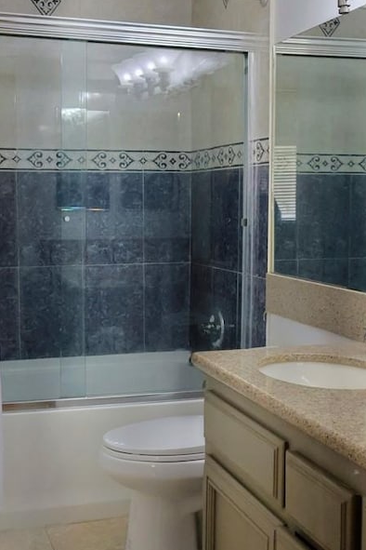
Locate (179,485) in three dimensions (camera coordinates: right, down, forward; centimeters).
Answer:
(-1, 68, 249)

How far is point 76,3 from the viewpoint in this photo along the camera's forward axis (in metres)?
3.70

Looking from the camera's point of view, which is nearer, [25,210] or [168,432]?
[168,432]

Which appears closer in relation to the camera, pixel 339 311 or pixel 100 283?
pixel 339 311

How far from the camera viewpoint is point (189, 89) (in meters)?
3.43

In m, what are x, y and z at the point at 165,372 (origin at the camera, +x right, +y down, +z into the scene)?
(-0.08, 0.44, 3.47)

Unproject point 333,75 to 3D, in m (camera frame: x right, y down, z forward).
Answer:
(0.51, -0.67, 2.55)

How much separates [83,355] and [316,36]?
64.4 inches

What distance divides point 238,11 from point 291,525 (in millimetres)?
2404

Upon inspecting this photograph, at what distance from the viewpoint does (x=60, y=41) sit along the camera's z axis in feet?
10.3

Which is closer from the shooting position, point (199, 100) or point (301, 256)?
point (301, 256)

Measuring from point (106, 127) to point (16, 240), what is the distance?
2.08ft

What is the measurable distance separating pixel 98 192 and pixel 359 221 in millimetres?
1350

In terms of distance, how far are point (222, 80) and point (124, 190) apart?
2.13 ft

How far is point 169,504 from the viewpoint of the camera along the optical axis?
2546 mm

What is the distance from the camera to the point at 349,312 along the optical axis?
2.46 meters

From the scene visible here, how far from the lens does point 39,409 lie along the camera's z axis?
3.05 m

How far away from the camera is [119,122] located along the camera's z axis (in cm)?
338

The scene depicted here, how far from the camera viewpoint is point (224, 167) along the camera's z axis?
342 centimetres

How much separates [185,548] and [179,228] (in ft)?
4.82

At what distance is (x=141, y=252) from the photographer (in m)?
3.47
